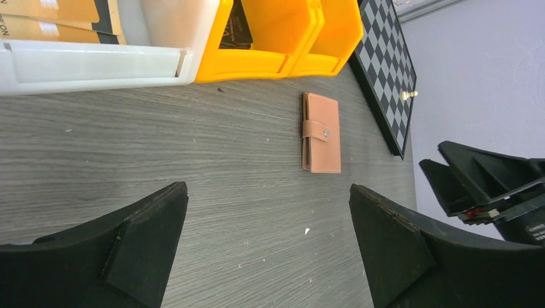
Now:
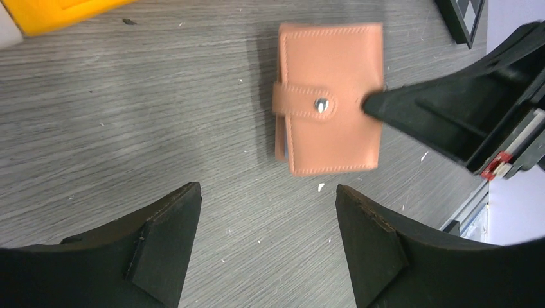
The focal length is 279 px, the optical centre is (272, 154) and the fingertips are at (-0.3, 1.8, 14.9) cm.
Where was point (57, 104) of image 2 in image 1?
[178, 122]
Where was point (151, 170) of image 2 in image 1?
[212, 179]
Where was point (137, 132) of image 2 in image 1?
[210, 152]
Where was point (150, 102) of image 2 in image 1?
[220, 136]
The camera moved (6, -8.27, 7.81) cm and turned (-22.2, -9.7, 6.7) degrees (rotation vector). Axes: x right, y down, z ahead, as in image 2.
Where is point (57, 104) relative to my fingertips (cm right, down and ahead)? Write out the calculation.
In image 1: (178, 122)
Lens distortion: small
Corrected for the turn = (178, 122) rotated by (22.2, 9.7, -6.7) degrees = (211, 16)
Disparity in x = 211 − 57 = 154 px
Pixels from centre = 211 − 272 = -61 px
Depth = (focal length × move right − pixels from centre × move ahead) / disparity = (279 × 6 − (-61) × 7.81) / 154 = (1674 − (-476.41)) / 154 = 2150.41 / 154 = 14.0 cm
Right of the camera ≈ -11.0 cm
Down from the camera ≈ -2.6 cm
From the fingertips = (right, down, depth) − fingertips = (-11.0, -2.6, 14.0) − (-0.3, 1.8, 14.9) = (-10.7, -4.4, -0.9) cm
Between the fingers? no
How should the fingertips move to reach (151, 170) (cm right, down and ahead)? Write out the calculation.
In image 1: (212, 179)
Lens distortion: small
Corrected for the turn = (212, 179) rotated by (22.2, 9.7, -6.7) degrees = (256, 73)
Disparity in x = 256 − 151 = 105 px
Pixels from centre = 256 − 272 = -16 px
Depth = (focal length × move right − pixels from centre × move ahead) / disparity = (279 × 6 − (-16) × 7.81) / 105 = (1674 − (-124.96)) / 105 = 1798.96 / 105 = 17.1 cm
Right of the camera = (x − centre x) × depth / focal length = (151 − 272) × 17.1 / 279 = -7.4 cm
Down from the camera = (y − centre y) × depth / focal length = (170 − 154) × 17.1 / 279 = 1.0 cm
From the fingertips = (right, down, depth) − fingertips = (-7.4, 1.0, 17.1) − (-0.3, 1.8, 14.9) = (-7.1, -0.8, 2.2) cm
Between the fingers? no
